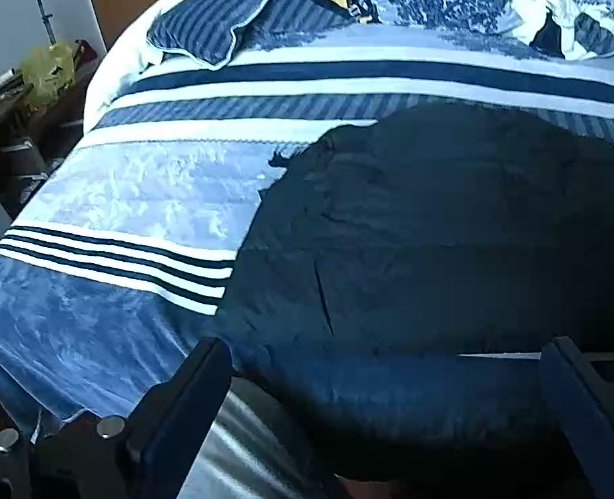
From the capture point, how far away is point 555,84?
2.233 ft

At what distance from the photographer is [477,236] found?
369 millimetres

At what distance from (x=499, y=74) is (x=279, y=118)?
0.463m

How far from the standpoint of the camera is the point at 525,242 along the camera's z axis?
1.167ft

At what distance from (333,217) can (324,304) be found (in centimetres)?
10.1

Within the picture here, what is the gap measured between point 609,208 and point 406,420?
32.8 cm

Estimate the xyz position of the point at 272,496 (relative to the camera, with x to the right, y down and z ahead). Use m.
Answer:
(-0.033, 0.182, 0.264)

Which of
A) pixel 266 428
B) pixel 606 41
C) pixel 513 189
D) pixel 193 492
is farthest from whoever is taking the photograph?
pixel 606 41

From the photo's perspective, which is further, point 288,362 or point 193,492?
point 288,362

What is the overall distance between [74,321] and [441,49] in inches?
35.77

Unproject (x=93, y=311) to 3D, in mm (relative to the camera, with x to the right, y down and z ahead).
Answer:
(-282, 81, 479)

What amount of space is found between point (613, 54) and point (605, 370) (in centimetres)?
86.9

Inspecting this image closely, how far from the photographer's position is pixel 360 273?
0.378 m

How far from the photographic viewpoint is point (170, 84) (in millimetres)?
947

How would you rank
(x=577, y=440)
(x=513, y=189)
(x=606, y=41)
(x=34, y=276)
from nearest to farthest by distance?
1. (x=577, y=440)
2. (x=513, y=189)
3. (x=34, y=276)
4. (x=606, y=41)

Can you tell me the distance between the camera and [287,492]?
27.2 centimetres

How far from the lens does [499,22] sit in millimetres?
828

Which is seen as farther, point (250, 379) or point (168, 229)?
point (168, 229)

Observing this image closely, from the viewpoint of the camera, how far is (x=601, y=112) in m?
0.596

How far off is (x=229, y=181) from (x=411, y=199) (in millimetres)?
303

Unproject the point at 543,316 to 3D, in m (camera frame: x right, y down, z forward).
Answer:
(0.213, 0.065, 0.325)

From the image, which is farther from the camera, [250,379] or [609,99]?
[609,99]

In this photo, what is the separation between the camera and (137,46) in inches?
40.95
